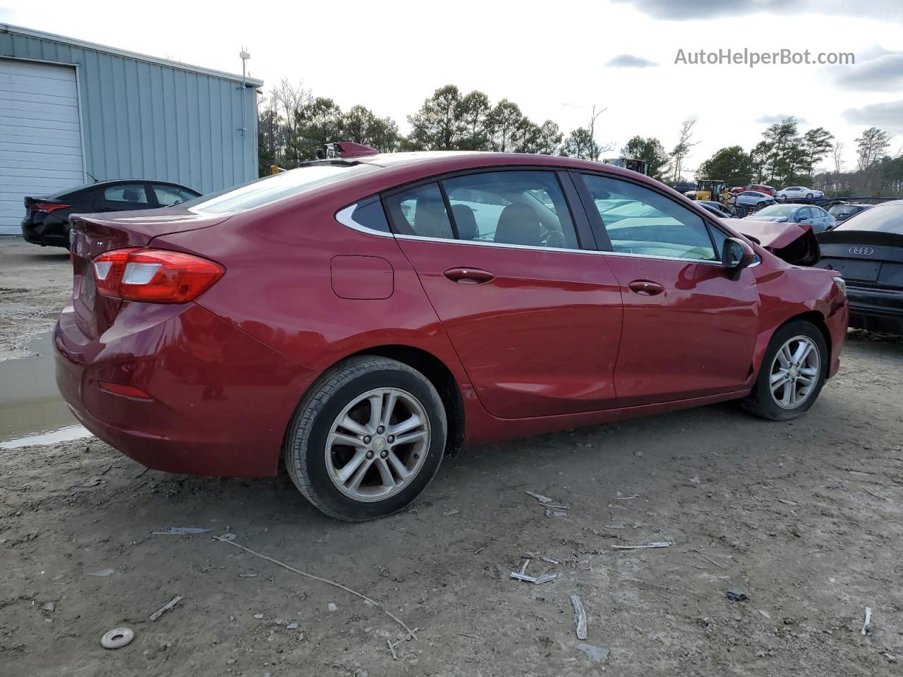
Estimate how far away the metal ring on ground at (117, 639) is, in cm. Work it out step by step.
Opposite edges: (100, 644), (134, 632)
Physical size ≈ 11.2 cm
Apparent size = √((134 - 100)² + (644 - 632)²) = 36 px
Focal length ≈ 670 px
Distance = focal length × physical size / apparent size = 670 × 11.2 / 36 = 208.4 cm
